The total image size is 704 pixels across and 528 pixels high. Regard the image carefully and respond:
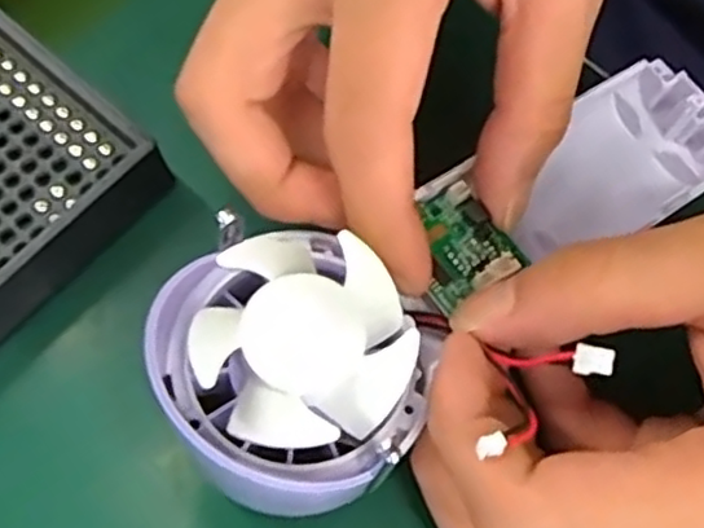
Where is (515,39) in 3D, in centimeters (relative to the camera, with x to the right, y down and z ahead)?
(4.0, -5.4, 18.9)

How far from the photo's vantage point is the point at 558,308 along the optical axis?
16.9 centimetres

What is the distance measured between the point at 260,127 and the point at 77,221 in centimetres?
6.0

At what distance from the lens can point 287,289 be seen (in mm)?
170

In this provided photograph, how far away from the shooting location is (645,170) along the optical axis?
23.1 centimetres

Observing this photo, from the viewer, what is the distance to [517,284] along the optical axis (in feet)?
0.587

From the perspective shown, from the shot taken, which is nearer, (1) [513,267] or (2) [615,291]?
(2) [615,291]

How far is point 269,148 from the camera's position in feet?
0.591

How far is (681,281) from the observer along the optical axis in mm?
158

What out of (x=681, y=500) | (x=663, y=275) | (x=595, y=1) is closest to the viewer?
(x=681, y=500)

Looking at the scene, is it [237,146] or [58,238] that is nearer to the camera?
[237,146]

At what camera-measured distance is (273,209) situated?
18.7cm

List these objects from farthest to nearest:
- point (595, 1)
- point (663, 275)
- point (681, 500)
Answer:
point (595, 1) > point (663, 275) > point (681, 500)

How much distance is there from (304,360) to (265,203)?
0.140 feet

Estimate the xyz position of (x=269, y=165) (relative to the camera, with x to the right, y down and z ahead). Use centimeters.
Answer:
(-1.9, -2.3, 18.1)

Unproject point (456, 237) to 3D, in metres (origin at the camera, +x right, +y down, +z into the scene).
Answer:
(0.027, -0.007, 0.199)

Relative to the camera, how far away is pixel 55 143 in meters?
0.219

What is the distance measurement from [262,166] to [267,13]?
3.4 cm

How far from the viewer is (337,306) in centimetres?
16.9

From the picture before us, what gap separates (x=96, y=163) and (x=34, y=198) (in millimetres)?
19

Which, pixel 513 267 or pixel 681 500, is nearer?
pixel 681 500

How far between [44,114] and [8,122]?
0.010 metres

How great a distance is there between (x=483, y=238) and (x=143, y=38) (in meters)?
0.135
